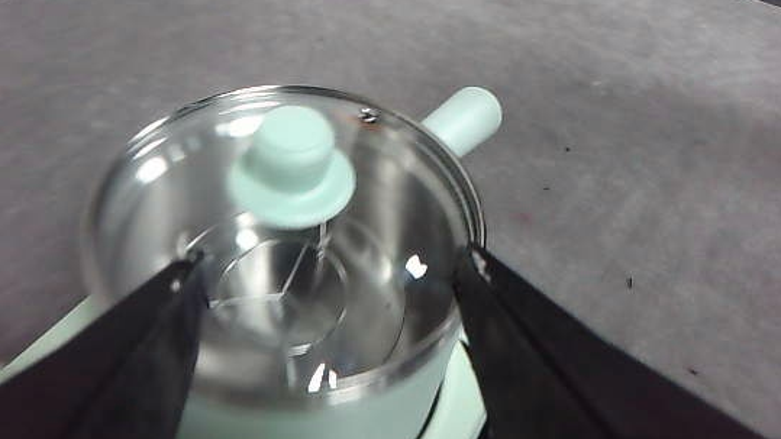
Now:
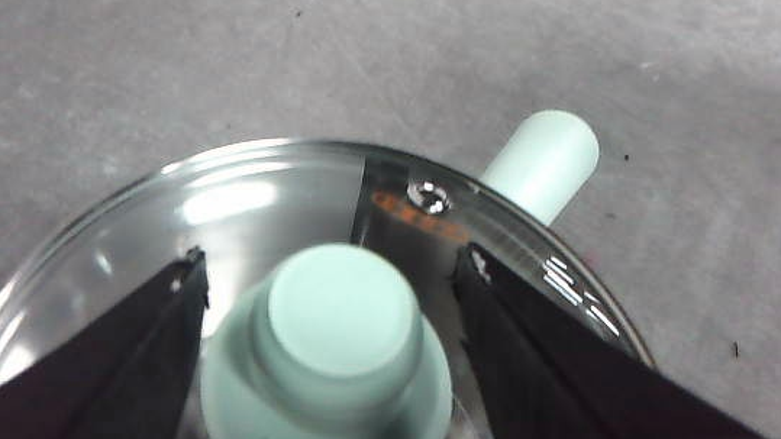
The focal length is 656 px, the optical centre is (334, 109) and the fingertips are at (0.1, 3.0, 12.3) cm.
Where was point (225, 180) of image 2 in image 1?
[251, 109]
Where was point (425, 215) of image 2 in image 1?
[363, 123]
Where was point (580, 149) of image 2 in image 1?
[487, 113]
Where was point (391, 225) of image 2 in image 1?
[347, 133]
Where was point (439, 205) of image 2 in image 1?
[371, 118]
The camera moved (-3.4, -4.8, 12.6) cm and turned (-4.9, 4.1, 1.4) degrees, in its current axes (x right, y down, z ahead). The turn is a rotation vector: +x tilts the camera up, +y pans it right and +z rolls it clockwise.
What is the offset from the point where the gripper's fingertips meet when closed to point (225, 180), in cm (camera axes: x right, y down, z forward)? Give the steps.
In image 1: (251, 109)
Lens distortion: small
With the camera's turn undone = (251, 109) rotated by (4.9, -4.1, -1.4) degrees = (202, 55)
Disparity in y = 55 - 180 = -125 px
Pixels from centre = 55 - 109 = -54 px
Depth = (focal length * move down - pixels from centre * move ahead) / disparity = (656 * (-4.8) - (-54) * 12.6) / (-125) = (-3148.8 - (-680.4)) / (-125) = -2468.4 / (-125) = 19.7 cm
Right of the camera = (x - centre x) * depth / focal length = (225 - 334) * 19.7 / 656 = -3.3 cm
Down from the camera = (y - centre y) * depth / focal length = (180 - 109) * 19.7 / 656 = 2.1 cm
From the fingertips = (right, down, depth) - fingertips = (-3.3, 2.1, 19.7) - (0.1, 3.0, 12.3) = (-3.4, -0.9, 7.4) cm
Would closing now pinch that exact spot? no
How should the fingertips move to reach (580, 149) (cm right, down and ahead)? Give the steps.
In image 1: (487, 113)
Lens distortion: small
With the camera's turn undone = (487, 113) rotated by (4.9, -4.1, -1.4) degrees = (438, 54)
Disparity in x = 438 - 580 = -142 px
Pixels from centre = 438 - 334 = 104 px
Depth = (focal length * move right - pixels from centre * move ahead) / disparity = (656 * (-3.4) - 104 * 12.6) / (-142) = (-2230.4 - 1310.4) / (-142) = -3540.8 / (-142) = 24.9 cm
Right of the camera = (x - centre x) * depth / focal length = (580 - 334) * 24.9 / 656 = 9.3 cm
Down from the camera = (y - centre y) * depth / focal length = (149 - 109) * 24.9 / 656 = 1.5 cm
From the fingertips = (right, down, depth) - fingertips = (9.3, 1.5, 24.9) - (0.1, 3.0, 12.3) = (9.2, -1.5, 12.6) cm
Would closing now pinch that exact spot? no
